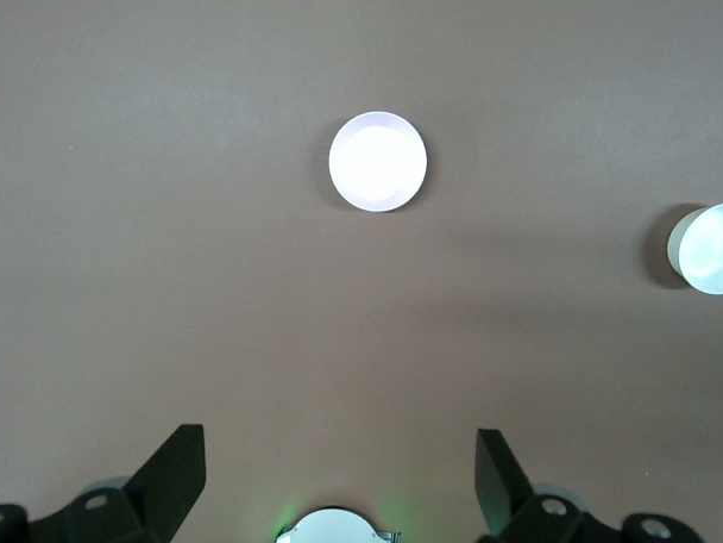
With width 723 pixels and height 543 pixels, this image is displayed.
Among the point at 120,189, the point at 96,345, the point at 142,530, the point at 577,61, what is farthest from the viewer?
the point at 96,345

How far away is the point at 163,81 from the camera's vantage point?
0.60 meters

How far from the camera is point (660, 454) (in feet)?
2.21

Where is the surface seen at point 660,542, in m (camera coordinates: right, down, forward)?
(0.061, 0.055, 0.090)

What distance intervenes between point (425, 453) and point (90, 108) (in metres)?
0.67

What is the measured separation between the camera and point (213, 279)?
0.65 m

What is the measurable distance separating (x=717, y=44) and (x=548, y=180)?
25.2 cm

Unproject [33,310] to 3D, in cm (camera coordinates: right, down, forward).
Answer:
(-47.6, 5.6, 67.2)

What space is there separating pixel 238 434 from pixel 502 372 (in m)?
0.41

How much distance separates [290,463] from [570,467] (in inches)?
16.86

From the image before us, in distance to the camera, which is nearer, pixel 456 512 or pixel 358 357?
pixel 358 357

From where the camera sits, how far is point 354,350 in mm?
665

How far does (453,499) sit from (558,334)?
30.9 centimetres

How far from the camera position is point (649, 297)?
629mm

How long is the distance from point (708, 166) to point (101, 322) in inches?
33.92

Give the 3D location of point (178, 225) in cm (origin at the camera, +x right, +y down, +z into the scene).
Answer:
(-25.0, -6.3, 63.8)

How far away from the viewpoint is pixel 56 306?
670 mm

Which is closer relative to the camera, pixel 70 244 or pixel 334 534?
pixel 70 244

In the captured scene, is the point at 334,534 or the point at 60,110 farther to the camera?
the point at 334,534

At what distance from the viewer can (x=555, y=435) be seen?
67.5 cm

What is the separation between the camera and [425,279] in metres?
0.64

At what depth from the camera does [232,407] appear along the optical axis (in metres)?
0.69

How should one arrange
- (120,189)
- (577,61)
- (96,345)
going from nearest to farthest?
(577,61), (120,189), (96,345)
